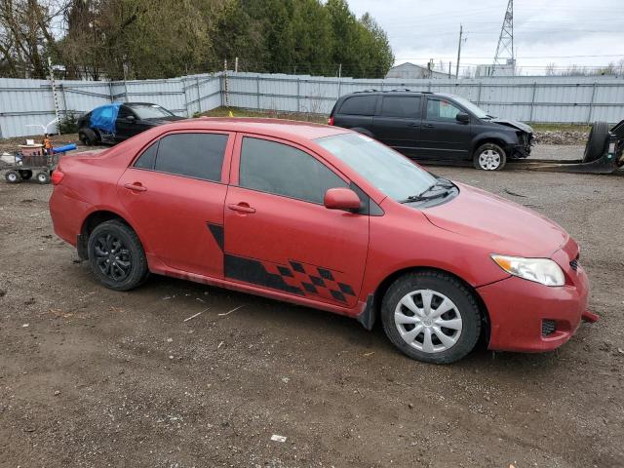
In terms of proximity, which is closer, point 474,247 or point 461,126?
point 474,247

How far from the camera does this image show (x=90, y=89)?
65.8ft

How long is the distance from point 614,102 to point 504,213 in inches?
881

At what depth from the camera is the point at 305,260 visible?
12.3ft

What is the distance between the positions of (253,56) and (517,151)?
30.5 m

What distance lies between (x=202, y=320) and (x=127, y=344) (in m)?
0.63

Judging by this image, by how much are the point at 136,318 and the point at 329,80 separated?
23019 millimetres

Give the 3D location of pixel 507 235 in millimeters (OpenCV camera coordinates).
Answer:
(1324, 10, 3449)

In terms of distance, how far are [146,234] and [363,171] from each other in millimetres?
1952

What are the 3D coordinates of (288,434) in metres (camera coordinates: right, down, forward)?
(-0.13, 1.13, 2.87)

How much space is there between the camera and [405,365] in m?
3.58

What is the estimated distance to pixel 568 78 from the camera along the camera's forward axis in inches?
897

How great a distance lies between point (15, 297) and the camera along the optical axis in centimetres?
458

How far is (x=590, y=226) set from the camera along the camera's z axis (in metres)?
7.29

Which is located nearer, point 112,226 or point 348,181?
point 348,181

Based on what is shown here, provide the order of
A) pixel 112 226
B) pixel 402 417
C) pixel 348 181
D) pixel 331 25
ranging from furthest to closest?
pixel 331 25 > pixel 112 226 > pixel 348 181 > pixel 402 417

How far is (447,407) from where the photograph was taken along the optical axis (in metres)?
3.14

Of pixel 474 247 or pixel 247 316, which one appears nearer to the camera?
pixel 474 247

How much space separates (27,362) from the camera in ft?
11.6

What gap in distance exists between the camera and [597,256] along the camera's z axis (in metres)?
5.93

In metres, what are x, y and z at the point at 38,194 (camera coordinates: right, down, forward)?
(-4.94, -0.71, 9.20)

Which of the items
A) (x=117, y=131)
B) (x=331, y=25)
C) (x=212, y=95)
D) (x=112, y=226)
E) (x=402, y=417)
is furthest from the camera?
(x=331, y=25)

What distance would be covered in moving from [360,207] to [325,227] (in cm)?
29
